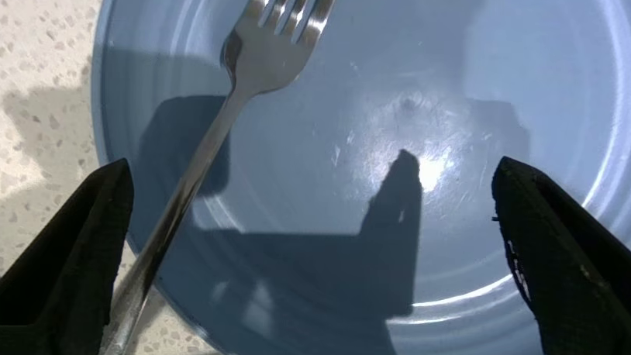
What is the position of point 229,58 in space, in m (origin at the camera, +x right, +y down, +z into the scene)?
(-0.028, -0.038, 0.161)

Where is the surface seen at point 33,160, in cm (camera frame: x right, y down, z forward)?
(-10.0, -0.6, 16.8)

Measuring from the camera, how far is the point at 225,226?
0.165 meters

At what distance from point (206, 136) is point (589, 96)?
12.3cm

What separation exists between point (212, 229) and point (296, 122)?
45 millimetres

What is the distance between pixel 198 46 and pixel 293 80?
0.108ft

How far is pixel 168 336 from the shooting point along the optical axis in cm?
17.3

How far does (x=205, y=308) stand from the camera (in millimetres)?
152

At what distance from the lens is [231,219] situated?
166 mm

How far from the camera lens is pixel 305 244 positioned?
16.9 centimetres

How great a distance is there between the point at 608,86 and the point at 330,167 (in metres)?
0.091

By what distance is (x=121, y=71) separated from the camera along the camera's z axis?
0.504ft

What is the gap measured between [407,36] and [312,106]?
39 millimetres

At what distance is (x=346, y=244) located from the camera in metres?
0.171

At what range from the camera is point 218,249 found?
0.532 ft

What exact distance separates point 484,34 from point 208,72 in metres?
0.092

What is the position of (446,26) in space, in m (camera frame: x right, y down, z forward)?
(0.042, -0.049, 0.173)

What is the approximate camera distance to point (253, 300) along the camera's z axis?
161 mm
